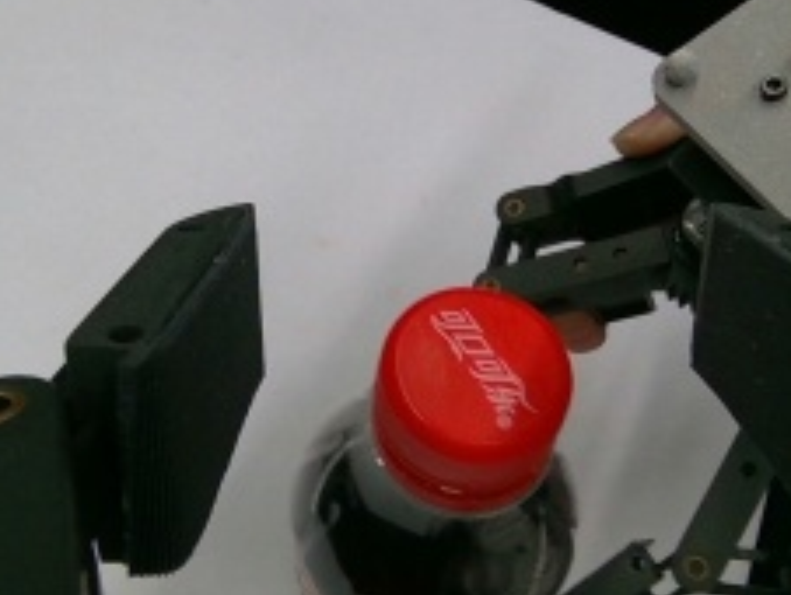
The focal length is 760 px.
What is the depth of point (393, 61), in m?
0.435
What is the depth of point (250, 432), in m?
0.300
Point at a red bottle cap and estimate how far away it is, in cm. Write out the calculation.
Pixel: (474, 362)
Endpoints: (472, 288), (472, 509)
Size in the image = 509 - 288 = 221 px
Actual size ≈ 3.9 cm
Distance from the camera = focal length × actual size / size in the image = 760 × 3.9 / 221 = 13.4 cm
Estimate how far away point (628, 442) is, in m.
0.328
